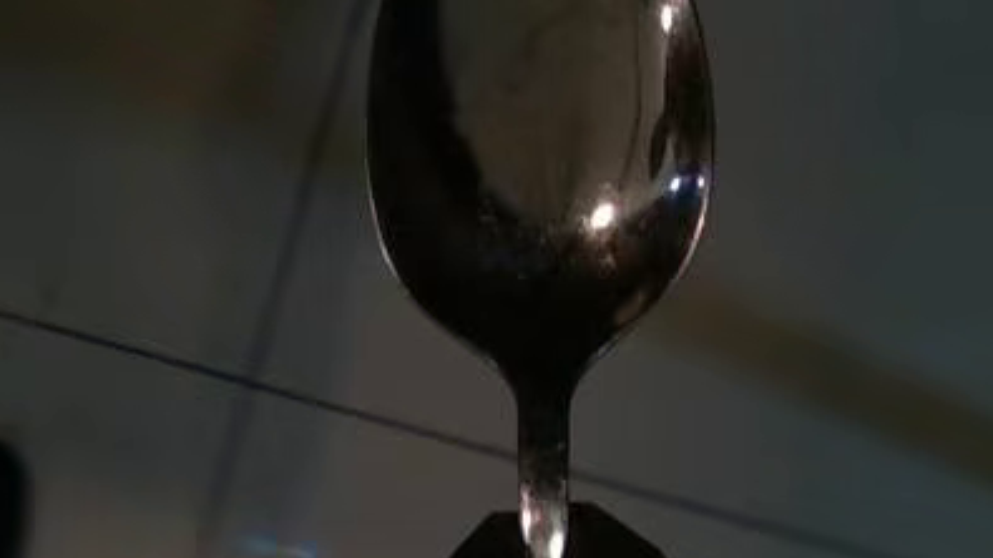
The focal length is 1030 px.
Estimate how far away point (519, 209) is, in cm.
10.8
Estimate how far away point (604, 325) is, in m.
0.109
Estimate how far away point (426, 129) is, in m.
0.111
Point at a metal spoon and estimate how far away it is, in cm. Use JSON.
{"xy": [541, 114], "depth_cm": 10.7}
